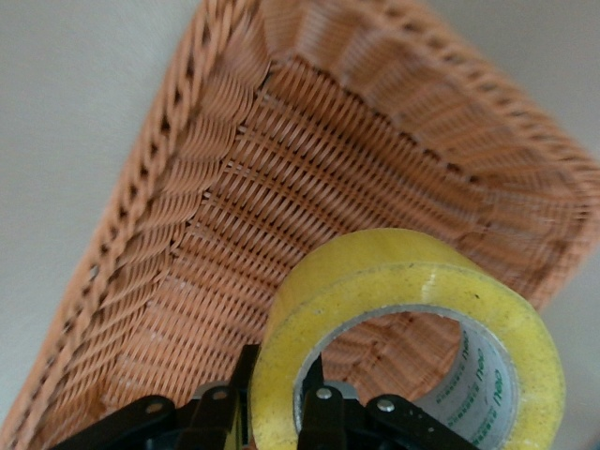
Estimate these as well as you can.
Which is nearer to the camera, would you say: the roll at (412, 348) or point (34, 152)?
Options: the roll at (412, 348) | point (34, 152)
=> point (34, 152)
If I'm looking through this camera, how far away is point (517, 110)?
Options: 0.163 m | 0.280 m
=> 0.163 m
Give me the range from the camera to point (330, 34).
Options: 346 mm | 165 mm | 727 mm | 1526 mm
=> 165 mm
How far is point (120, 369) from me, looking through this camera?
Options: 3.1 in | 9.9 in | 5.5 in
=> 9.9 in
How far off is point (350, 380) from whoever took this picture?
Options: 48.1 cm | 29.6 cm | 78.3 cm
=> 29.6 cm
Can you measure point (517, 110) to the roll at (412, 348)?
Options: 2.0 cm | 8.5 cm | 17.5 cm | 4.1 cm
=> 17.5 cm
